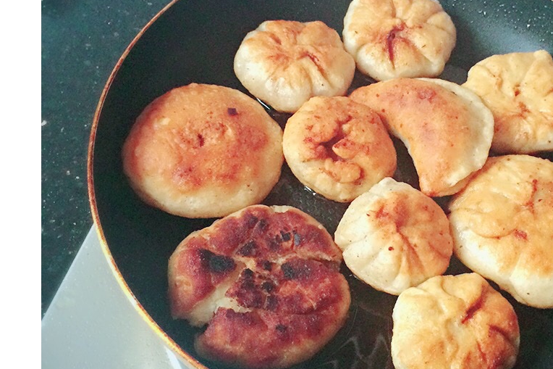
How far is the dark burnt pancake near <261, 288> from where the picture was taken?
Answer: 0.460 metres
